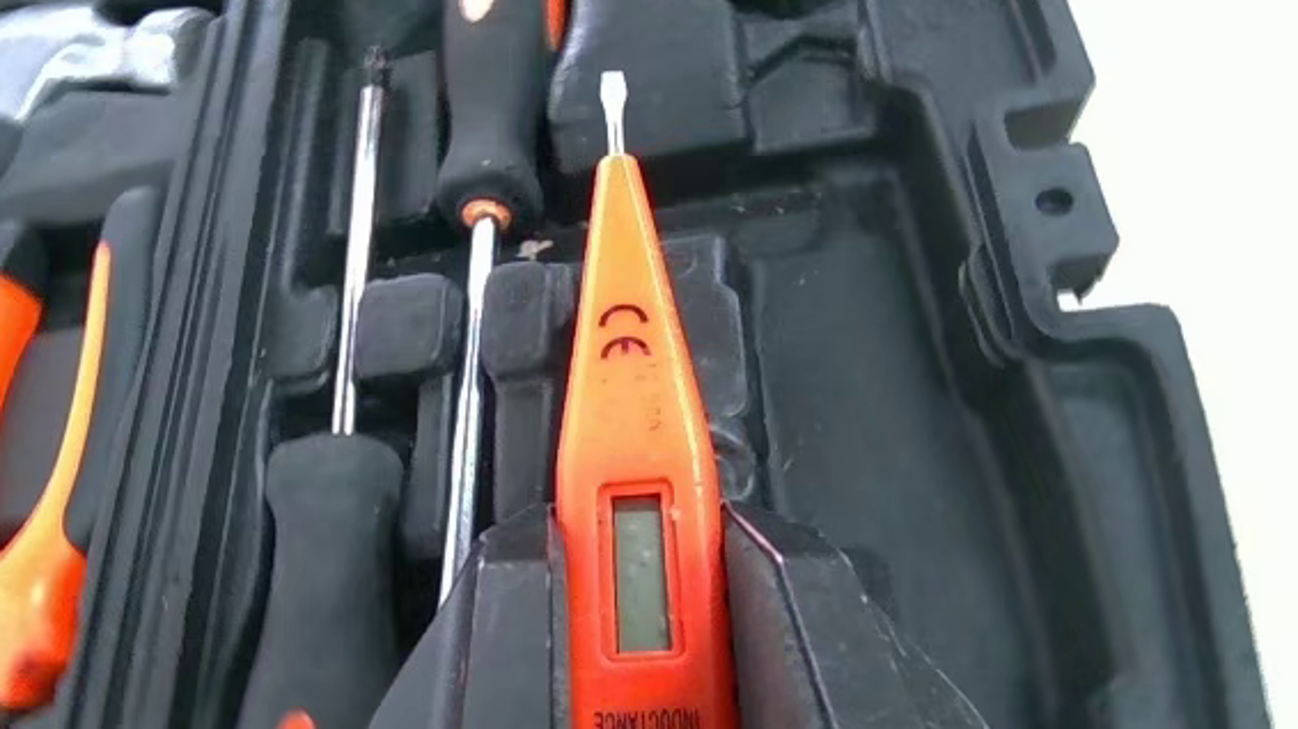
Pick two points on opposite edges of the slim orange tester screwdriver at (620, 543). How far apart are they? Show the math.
Real span: about 1.5 cm
Edge pixels: (563, 545), (721, 541)
Span in the image = sqrt((721 - 563)^2 + (545 - 541)^2) = 158 px
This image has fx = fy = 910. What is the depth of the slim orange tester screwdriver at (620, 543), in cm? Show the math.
Distance from the camera = focal length * real span / span in the image = 910 * 1.5 / 158 = 8.6 cm
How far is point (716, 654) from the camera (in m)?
0.084
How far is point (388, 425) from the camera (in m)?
0.150
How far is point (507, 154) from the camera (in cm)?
16.1
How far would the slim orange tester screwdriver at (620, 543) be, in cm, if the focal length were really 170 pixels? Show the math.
Distance from the camera = focal length * real span / span in the image = 170 * 1.5 / 158 = 1.6 cm
